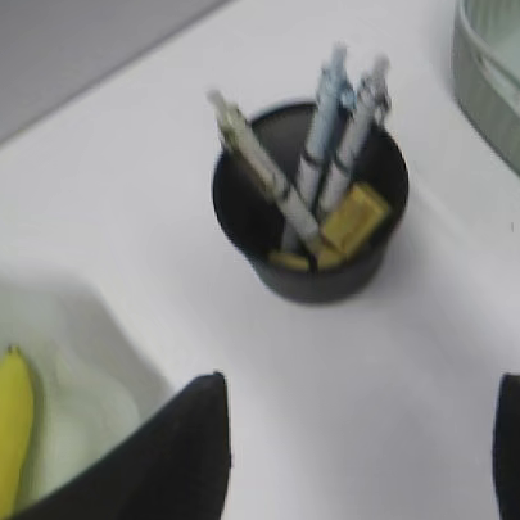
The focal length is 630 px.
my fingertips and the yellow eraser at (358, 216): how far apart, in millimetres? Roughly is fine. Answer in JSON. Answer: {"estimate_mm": 182}
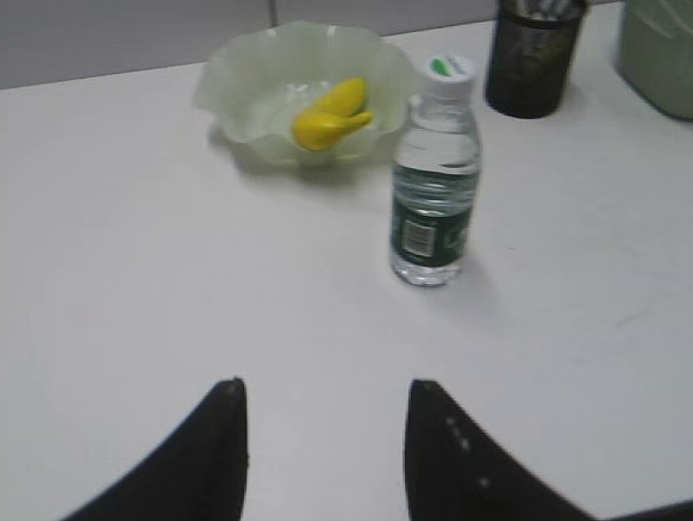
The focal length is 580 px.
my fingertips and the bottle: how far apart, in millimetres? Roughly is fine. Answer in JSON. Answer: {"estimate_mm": 288}
